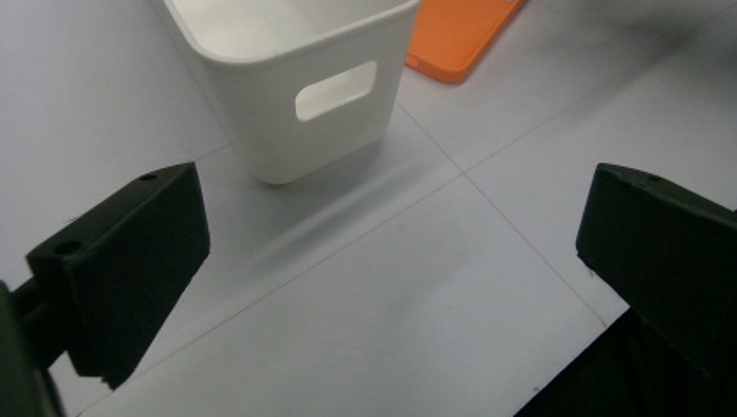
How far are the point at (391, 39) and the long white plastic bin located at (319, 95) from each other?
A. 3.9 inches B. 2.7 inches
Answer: A
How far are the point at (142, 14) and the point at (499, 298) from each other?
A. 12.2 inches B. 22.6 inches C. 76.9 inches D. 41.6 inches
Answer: A
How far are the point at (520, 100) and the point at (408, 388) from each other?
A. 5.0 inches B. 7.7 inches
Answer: B
